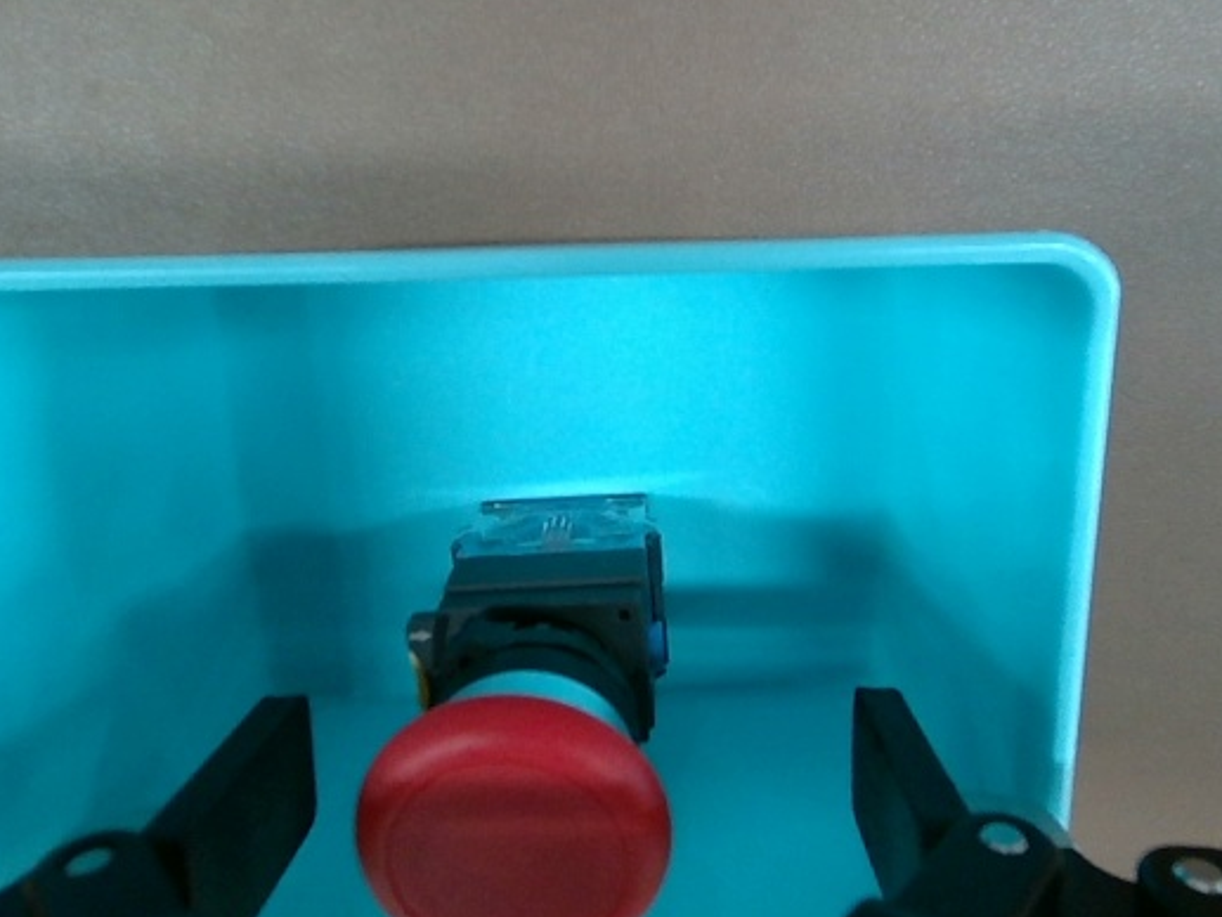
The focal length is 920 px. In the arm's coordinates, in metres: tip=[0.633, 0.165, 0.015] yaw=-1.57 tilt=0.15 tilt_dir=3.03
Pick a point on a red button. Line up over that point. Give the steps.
Red button: pixel (509, 807)
Spot straight below the gripper: (597, 640)
Error right in the picture ~ -0.005 m
Error up in the picture ~ 0.025 m (measured parallel to the ground, though from here the point appears below the landing spot)
Picture right, in the arm's axes = (cos(yaw), sin(yaw)) = (cos(-1.57), sin(-1.57)) = (0.001, -1.000)
Picture up, in the arm's axes = (-sin(yaw), cos(yaw)) = (1.000, 0.001)
Move = error right * picture right + error up * picture up = -0.005 * (0.001, -1.000) + 0.025 * (1.000, 0.001) = (0.025, 0.005) m
New position = tip + move = (0.633, 0.165) + (0.025, 0.005) = (0.658, 0.170) m
Distance to move = sqrt(0.025**2 + 0.005**2) = 0.025 m
Lined up before moving (within 0.02 m)? 0.025 >= 0.02, so no
